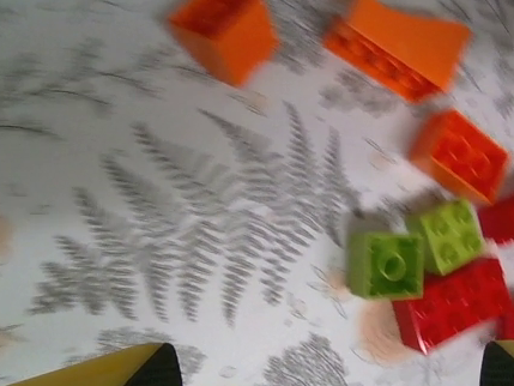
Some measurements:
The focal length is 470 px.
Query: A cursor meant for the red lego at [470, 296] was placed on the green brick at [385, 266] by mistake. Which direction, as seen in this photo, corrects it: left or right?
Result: right
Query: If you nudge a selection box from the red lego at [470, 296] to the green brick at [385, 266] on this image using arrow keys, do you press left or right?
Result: left
